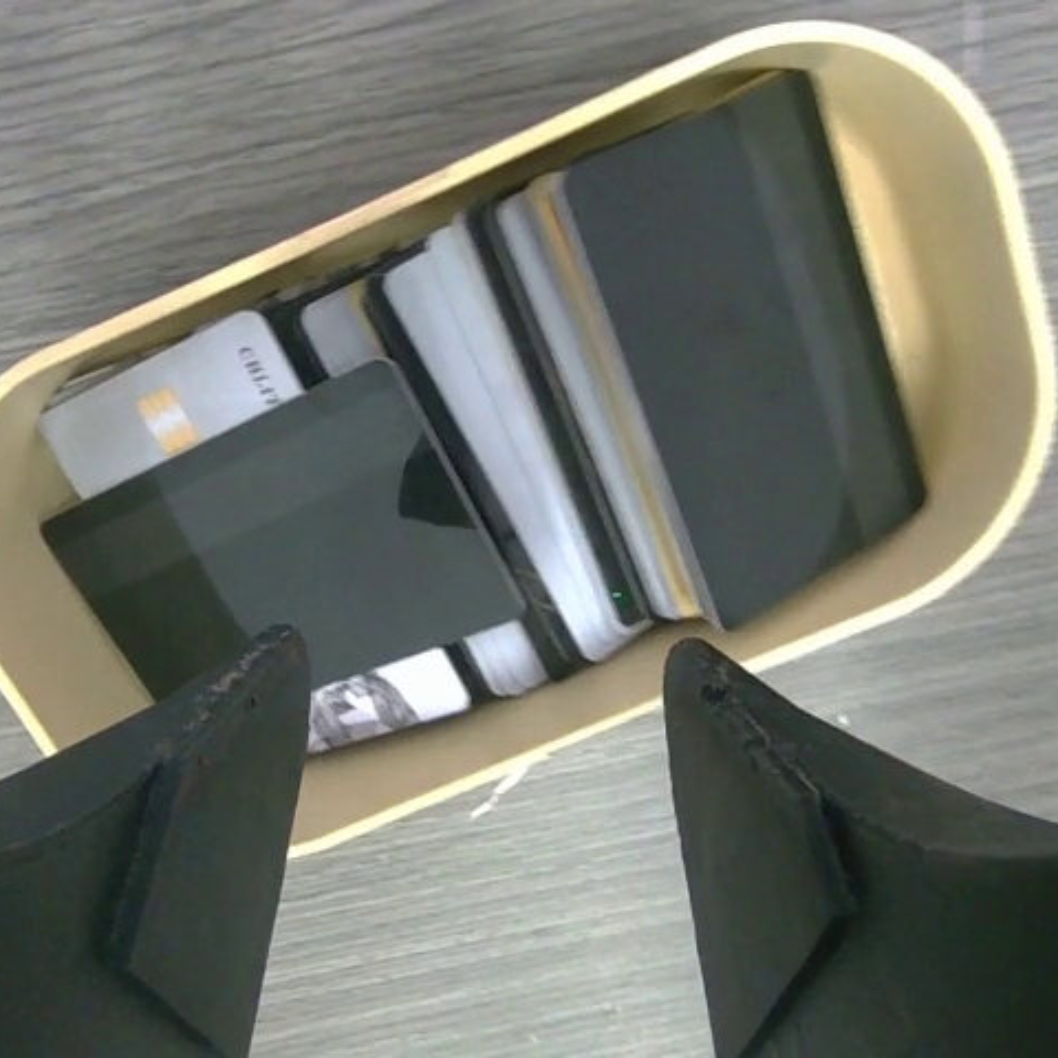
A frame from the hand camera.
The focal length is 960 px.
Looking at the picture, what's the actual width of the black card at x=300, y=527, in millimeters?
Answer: 52 mm
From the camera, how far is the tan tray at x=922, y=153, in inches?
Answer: 6.3 in
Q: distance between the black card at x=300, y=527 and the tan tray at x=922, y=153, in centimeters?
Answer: 12.6 cm
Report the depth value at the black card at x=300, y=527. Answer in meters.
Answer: 0.176 m
